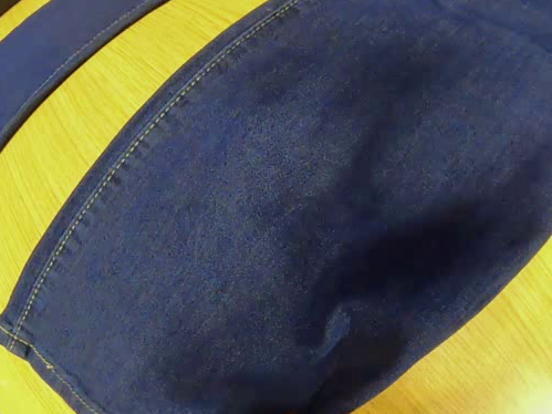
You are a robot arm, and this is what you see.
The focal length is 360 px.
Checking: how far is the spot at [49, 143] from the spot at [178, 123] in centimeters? 8.9cm.
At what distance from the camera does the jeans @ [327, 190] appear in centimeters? 12.9cm.
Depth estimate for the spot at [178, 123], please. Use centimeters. 14.5cm.
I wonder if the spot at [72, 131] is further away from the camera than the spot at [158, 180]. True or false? True.
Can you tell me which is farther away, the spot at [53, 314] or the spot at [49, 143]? The spot at [49, 143].
